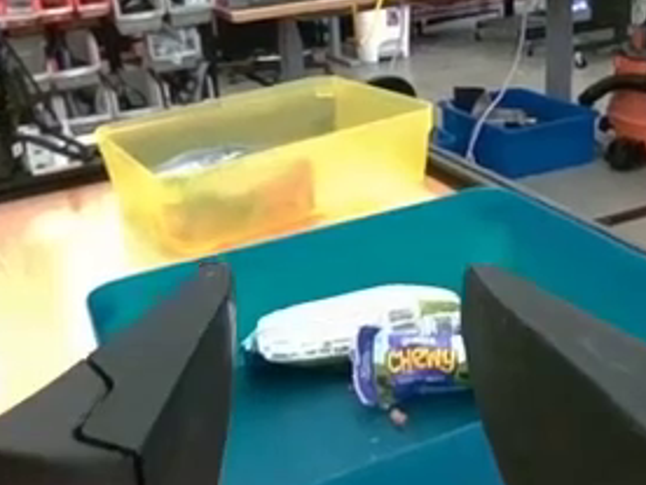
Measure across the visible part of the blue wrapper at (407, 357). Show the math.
Actual span ≈ 3.3 cm
Opposite edges: (405, 329), (412, 397)
Span in the image = sqrt((412 - 405)^2 + (397 - 329)^2) = 68 px
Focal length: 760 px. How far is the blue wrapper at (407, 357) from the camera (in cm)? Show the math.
Distance from the camera = focal length * actual span / span in the image = 760 * 3.3 / 68 = 36.9 cm
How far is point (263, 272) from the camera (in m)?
0.427
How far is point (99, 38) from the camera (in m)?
2.384
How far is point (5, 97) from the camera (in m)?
0.706
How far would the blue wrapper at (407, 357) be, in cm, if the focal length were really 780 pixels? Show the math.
Distance from the camera = focal length * actual span / span in the image = 780 * 3.3 / 68 = 37.9 cm
